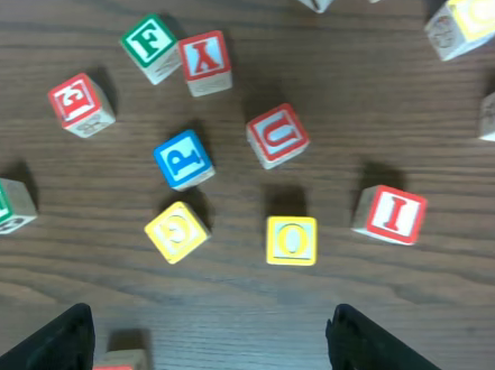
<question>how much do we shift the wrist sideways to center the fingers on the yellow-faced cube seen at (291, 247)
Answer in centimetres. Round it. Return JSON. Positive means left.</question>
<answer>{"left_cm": -5}</answer>
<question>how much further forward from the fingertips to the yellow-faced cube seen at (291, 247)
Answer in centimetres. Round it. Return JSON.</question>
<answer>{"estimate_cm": 12}</answer>
